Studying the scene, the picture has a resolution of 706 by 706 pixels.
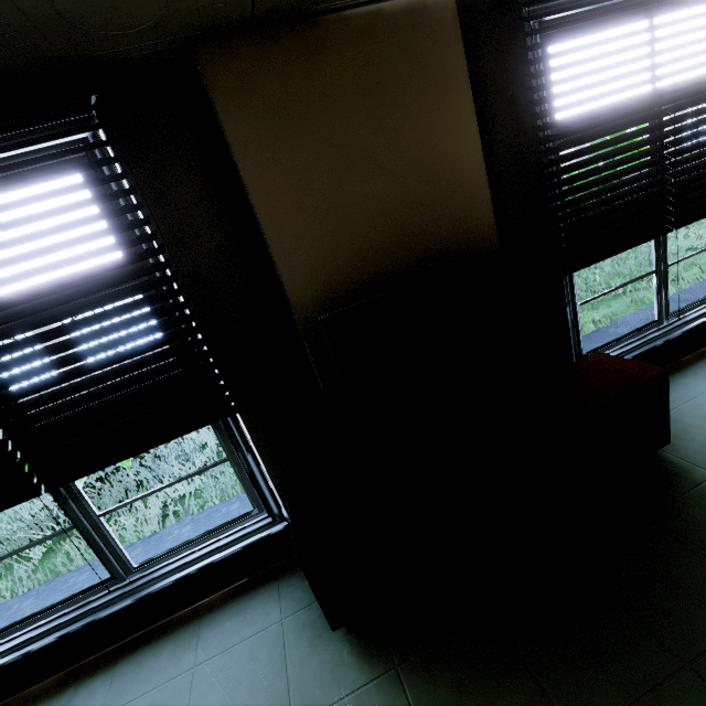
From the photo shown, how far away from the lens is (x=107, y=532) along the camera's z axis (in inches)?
80.2

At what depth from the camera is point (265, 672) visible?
1763mm

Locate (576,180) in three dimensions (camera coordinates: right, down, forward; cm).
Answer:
(143, -110, 225)

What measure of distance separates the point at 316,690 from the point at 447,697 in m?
0.60

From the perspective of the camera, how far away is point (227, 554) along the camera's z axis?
2.21 metres

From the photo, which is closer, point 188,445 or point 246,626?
point 246,626

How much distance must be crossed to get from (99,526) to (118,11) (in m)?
2.41

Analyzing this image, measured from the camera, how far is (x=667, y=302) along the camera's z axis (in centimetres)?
286

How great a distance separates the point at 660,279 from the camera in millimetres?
2775

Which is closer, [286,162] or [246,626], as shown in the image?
[286,162]

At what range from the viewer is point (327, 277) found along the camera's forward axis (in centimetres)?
192

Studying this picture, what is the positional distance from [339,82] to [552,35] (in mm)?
1418

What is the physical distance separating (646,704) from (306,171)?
257 cm

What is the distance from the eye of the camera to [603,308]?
504cm

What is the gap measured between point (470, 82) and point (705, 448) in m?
2.58

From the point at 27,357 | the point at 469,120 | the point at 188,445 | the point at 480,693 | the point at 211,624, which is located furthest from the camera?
the point at 188,445

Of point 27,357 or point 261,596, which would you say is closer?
point 27,357

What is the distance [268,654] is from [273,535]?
0.60m

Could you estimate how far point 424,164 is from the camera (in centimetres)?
192

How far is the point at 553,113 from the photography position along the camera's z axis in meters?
2.10

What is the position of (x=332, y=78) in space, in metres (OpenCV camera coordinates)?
(-0.10, -1.32, 1.71)

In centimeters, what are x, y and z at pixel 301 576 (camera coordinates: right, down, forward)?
(-32, 140, 221)

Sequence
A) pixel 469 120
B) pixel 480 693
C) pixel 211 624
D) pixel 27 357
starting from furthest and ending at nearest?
1. pixel 211 624
2. pixel 469 120
3. pixel 27 357
4. pixel 480 693
